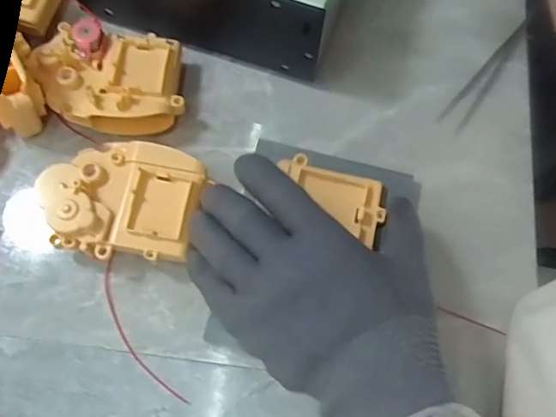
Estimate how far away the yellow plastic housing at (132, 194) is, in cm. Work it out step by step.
Edge pixels: (35, 183), (210, 183)
Actual size ≈ 11.1 cm
Size in pixels = 210 − 35 = 175 px
Focal length ≈ 510 px
Distance = focal length × actual size / size in pixels = 510 × 11.1 / 175 = 32.3 cm
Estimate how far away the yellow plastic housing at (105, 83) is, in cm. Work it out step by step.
Edge pixels: (27, 58), (185, 101)
Actual size ≈ 11.2 cm
Size in pixels = √((185 − 27)² + (101 − 58)²) = 164 px
Distance = focal length × actual size / size in pixels = 510 × 11.2 / 164 = 34.8 cm
